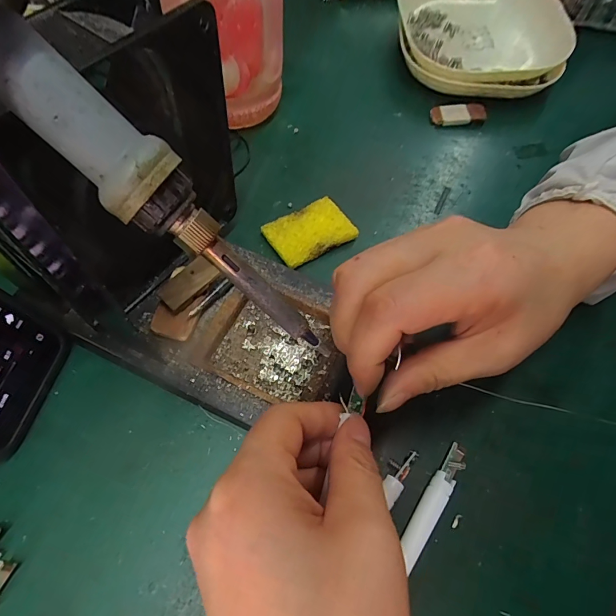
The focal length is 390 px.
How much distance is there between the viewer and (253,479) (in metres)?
0.117

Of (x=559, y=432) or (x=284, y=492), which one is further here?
(x=559, y=432)

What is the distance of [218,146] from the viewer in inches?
8.80

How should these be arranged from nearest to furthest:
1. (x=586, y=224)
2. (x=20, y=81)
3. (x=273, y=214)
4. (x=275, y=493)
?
(x=20, y=81) < (x=275, y=493) < (x=586, y=224) < (x=273, y=214)

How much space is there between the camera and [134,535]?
0.179m

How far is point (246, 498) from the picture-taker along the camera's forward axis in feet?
0.368

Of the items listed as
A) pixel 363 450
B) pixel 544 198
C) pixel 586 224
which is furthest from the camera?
pixel 544 198

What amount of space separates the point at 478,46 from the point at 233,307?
0.343 meters

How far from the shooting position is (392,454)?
0.211 metres

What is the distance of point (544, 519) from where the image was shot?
196mm

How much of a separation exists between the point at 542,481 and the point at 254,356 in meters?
0.176

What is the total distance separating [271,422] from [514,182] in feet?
0.939

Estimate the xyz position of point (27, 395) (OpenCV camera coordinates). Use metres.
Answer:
(-0.151, 0.048, 0.199)

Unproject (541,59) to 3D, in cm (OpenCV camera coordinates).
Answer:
(20.3, -21.3, 37.2)

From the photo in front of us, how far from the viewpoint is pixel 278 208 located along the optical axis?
11.44 inches

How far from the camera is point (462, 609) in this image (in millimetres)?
174

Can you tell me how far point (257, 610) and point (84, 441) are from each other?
15.1cm

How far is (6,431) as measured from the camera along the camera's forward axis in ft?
0.618

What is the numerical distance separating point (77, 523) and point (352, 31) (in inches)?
18.08

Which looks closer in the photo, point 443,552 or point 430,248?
point 430,248

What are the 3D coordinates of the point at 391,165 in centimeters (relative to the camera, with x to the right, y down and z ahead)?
(6.5, -11.0, 32.3)

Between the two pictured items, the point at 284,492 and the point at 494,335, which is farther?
the point at 494,335

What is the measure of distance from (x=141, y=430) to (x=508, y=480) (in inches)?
8.08
